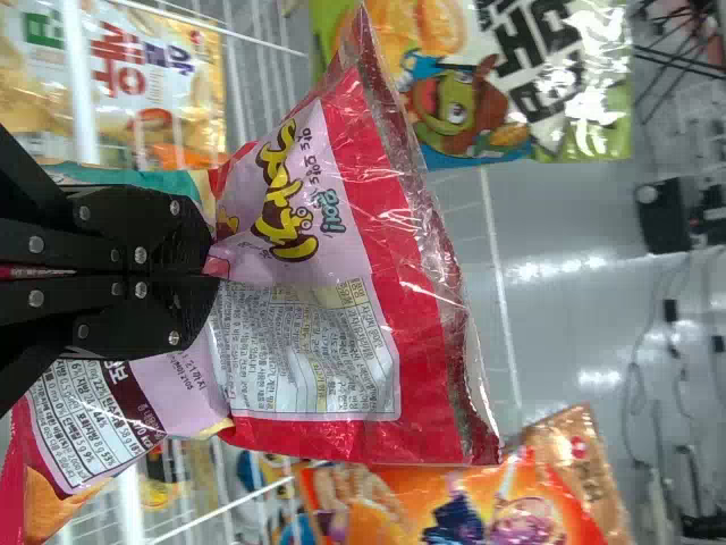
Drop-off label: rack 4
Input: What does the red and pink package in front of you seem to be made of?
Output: It seems to be made of thin, shiny plastic film.
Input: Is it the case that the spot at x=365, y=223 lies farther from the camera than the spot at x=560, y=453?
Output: no
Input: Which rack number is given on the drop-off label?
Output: The drop-off label gives rack 4.
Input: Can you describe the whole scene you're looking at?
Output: A black gripper reaches in from the left, with a red and pink package in front of it. Other colorful packages with Korean writing and cartoon pictures lie around it on white wire racks. To the right is a shiny grey floor, with dark equipment and cables at the edge.
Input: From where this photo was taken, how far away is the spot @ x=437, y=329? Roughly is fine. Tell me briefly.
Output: 152 millimetres, roughly.
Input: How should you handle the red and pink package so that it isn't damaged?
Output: Grip it gently and avoid squeezing hard, so the thin packaging doesn't tear and the contents aren't crushed.
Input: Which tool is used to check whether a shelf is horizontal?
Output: A spirit level
